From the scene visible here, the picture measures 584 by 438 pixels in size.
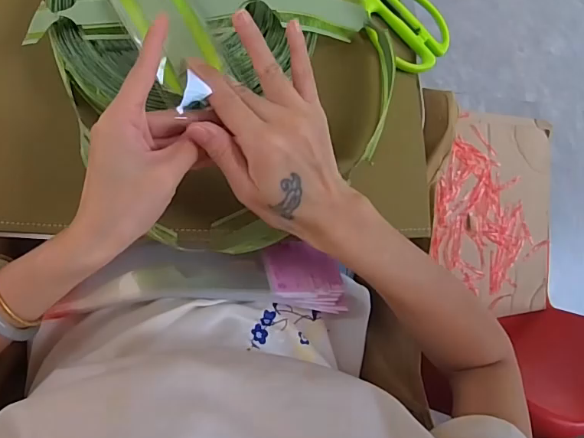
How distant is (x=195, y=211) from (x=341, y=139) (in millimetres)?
144

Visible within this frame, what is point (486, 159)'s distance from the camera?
685mm

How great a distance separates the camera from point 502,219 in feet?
2.31

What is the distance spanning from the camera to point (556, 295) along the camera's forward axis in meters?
1.10

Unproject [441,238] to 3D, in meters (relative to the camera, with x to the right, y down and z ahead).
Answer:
(0.220, 0.032, 0.662)

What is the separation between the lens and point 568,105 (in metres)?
1.19

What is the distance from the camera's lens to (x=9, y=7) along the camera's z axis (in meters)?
0.34

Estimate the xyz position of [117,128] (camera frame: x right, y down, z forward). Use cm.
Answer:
(-10.1, -5.3, 25.7)

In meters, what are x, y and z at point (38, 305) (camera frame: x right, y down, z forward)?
(-0.161, 0.061, 0.272)

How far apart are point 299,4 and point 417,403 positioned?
36.0 centimetres

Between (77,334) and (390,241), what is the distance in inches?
9.73

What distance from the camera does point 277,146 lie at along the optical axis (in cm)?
27.9

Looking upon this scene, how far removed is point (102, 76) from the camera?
1.024 feet

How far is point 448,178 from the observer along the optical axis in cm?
66.3

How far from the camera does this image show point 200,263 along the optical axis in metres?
0.40

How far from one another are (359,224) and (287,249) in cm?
11.2
